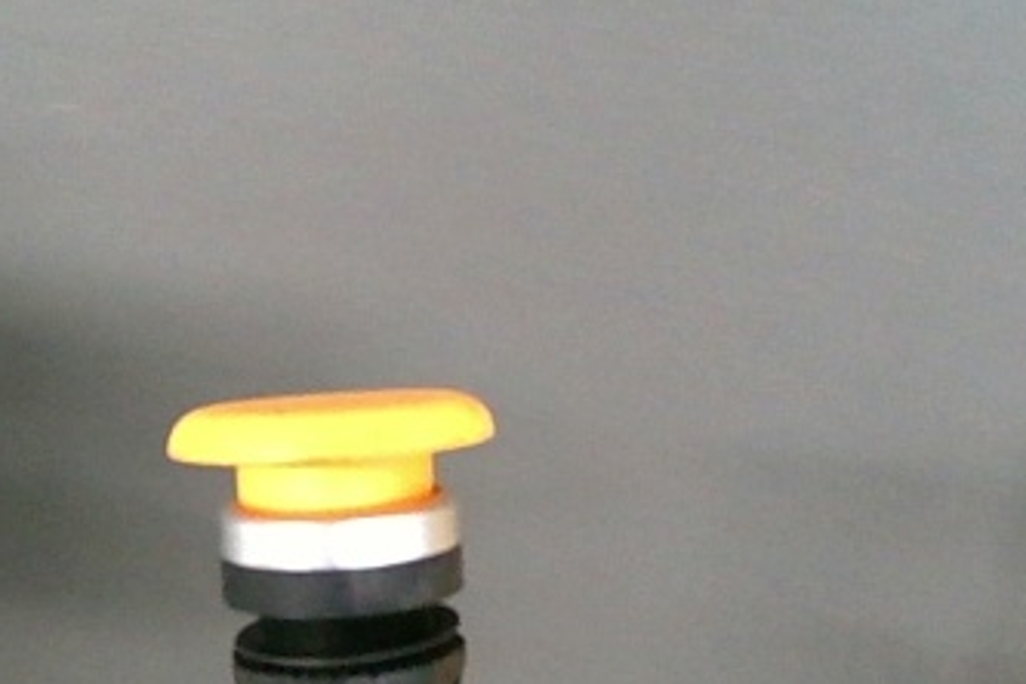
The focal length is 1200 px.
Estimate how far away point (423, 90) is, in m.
0.315
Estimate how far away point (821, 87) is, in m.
0.301
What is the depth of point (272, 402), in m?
0.148
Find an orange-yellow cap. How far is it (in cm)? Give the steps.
Position in the image: (306, 454)
Edges: (327, 396), (334, 516)
Span in pixels = √((334 − 327)² + (516 − 396)²) = 120 px
Actual span ≈ 1.4 cm
Distance = focal length × actual span ÷ span in pixels = 1200 × 1.4 ÷ 120 = 14.0 cm
